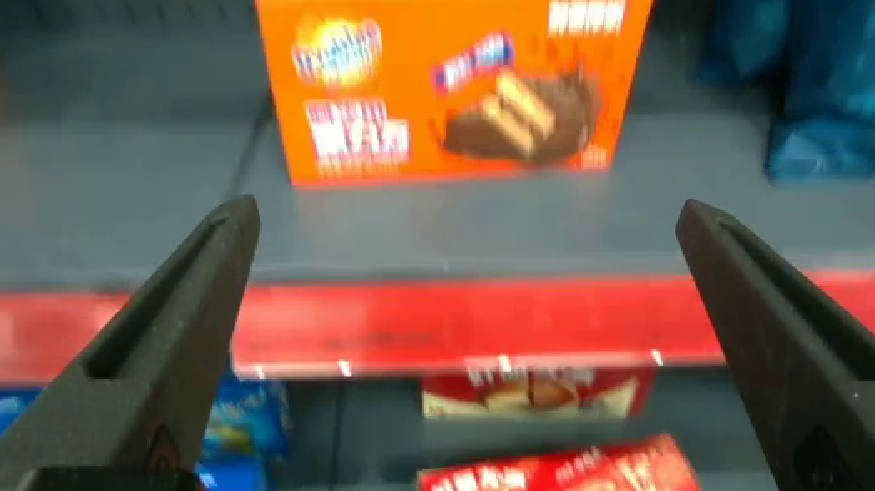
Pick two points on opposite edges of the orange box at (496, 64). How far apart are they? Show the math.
Real size ≈ 21.4 cm
Edge pixels: (270, 72), (637, 60)
Size in pixels = √((637 − 270)² + (72 − 60)²) = 367 px
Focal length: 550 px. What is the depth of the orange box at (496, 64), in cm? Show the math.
Distance from the camera = focal length × real size / size in pixels = 550 × 21.4 / 367 = 32.1 cm
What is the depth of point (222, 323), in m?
0.100
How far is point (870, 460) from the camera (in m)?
0.068
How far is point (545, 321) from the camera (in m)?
0.275
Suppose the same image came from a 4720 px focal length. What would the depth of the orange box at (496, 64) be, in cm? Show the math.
Distance from the camera = focal length × real size / size in pixels = 4720 × 21.4 / 367 = 275.2 cm
